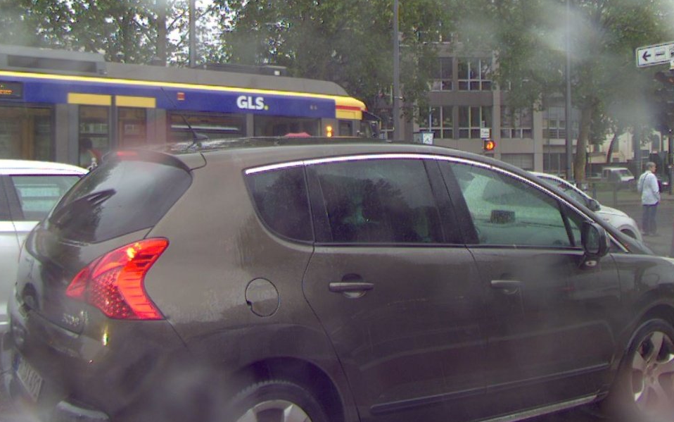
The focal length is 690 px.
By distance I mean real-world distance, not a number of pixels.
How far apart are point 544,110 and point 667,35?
47661mm

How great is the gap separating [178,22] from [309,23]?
11611 mm

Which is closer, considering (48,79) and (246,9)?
(48,79)

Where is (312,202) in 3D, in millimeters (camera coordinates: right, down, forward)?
(-116, -38, 3082)

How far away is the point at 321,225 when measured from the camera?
9.57ft

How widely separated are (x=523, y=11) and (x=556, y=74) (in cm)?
458

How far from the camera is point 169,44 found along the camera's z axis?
37.1 metres

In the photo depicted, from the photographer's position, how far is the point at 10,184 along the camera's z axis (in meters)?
5.37

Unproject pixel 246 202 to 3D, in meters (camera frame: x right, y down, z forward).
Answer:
(-0.37, -0.03, 2.80)

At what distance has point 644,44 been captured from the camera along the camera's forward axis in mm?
17056

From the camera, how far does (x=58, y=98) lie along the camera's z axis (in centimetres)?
1092

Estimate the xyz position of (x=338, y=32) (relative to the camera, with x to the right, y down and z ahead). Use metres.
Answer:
(0.02, -7.92, 31.76)

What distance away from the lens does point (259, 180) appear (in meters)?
2.97

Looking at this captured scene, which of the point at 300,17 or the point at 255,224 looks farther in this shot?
the point at 300,17

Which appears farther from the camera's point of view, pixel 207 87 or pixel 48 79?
pixel 207 87

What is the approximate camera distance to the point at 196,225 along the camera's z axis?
274 centimetres

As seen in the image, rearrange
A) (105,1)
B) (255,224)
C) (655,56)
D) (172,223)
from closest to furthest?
(172,223)
(255,224)
(655,56)
(105,1)

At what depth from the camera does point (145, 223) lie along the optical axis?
2.62 m

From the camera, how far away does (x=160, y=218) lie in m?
2.67

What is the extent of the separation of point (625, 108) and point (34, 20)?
27.1m

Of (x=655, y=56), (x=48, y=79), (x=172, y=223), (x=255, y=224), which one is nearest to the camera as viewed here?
(x=172, y=223)

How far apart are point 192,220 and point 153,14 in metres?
35.0

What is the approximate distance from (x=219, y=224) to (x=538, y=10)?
46.3m
